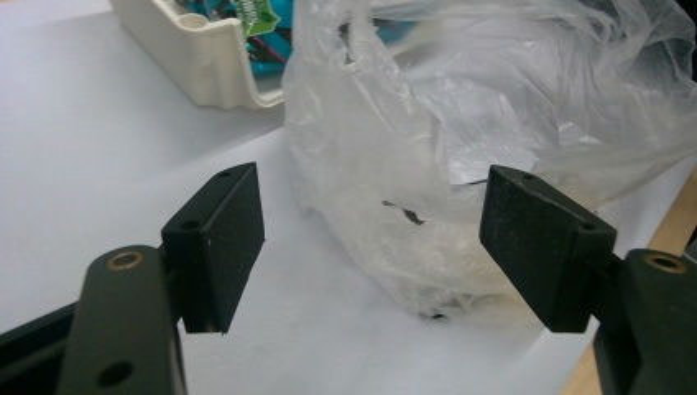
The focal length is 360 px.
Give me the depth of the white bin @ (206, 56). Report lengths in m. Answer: 0.231 m
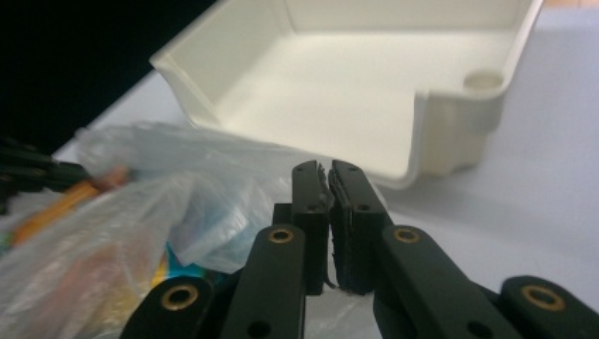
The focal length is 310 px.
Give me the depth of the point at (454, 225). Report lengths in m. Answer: 0.184 m
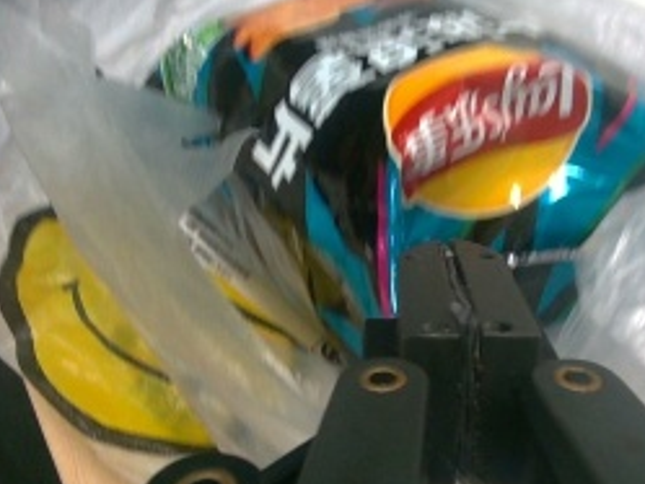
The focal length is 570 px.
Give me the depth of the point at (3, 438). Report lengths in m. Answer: 0.314 m
